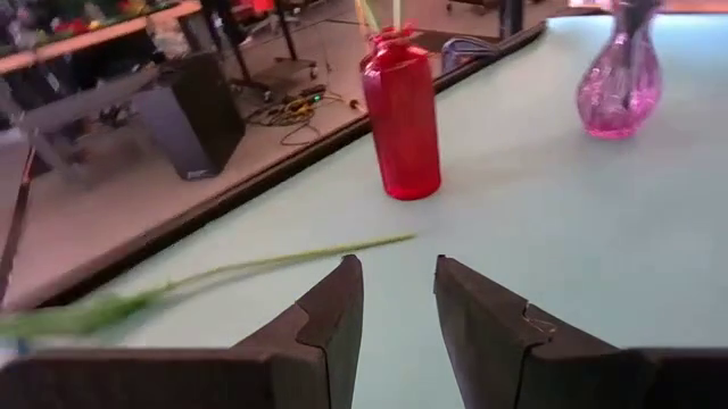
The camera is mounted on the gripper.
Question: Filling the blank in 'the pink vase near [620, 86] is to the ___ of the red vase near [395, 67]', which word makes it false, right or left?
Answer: Left.

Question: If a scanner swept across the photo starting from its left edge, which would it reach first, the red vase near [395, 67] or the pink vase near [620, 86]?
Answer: The red vase.

